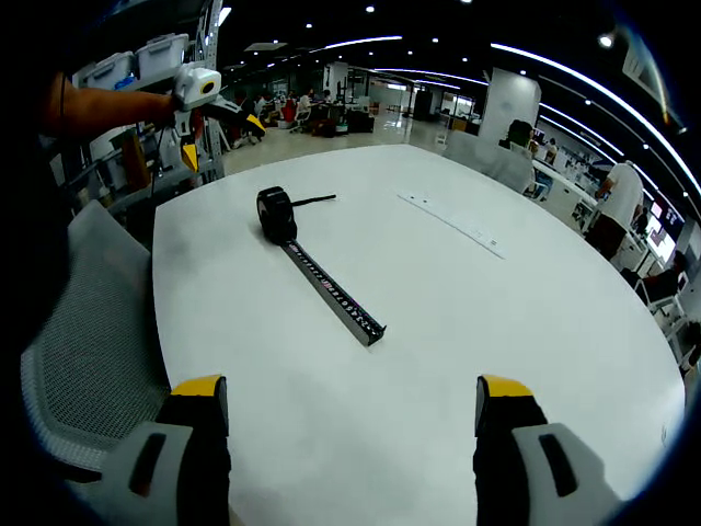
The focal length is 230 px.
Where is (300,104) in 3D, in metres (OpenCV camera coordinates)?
(-1.107, -3.472, 3.848)

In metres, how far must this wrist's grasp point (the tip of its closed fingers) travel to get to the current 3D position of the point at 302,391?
0.123

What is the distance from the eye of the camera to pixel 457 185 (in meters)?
0.690

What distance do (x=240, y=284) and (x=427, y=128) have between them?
5984 millimetres

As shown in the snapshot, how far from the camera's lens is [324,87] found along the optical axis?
4650mm

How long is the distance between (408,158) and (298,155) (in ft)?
8.962

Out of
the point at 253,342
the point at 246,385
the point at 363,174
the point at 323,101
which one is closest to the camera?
the point at 246,385

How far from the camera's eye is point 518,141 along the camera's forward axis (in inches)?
93.40

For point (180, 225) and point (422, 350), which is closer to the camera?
point (422, 350)

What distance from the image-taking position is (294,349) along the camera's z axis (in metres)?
0.249

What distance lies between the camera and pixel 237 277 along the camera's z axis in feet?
1.052

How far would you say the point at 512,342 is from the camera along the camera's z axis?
26.7 cm

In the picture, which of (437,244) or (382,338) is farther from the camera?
(437,244)

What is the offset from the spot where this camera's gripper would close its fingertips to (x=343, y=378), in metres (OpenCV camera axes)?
(-0.015, 0.054, 0.103)

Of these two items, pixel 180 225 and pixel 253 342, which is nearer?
pixel 253 342

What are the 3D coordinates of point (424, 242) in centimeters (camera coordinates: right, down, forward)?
(13.4, -5.2, 42.2)

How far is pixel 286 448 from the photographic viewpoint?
16.5 centimetres

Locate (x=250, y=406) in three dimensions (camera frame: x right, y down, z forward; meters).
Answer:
(-0.107, 0.141, 0.193)

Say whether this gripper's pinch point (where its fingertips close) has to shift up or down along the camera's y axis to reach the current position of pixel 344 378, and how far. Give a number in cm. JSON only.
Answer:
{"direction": "down", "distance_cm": 5.4}

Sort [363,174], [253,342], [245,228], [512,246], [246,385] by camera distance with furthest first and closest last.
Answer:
[363,174] > [512,246] > [245,228] > [253,342] > [246,385]

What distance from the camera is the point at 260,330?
262mm

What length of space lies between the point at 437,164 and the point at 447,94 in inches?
222.90

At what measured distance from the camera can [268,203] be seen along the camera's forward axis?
0.348 metres

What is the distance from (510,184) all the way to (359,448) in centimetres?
112.0

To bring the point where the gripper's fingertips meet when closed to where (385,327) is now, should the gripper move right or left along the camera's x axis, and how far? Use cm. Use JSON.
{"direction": "right", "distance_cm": 3.2}

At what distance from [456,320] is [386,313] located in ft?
0.332

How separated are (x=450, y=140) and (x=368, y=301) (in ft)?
3.576
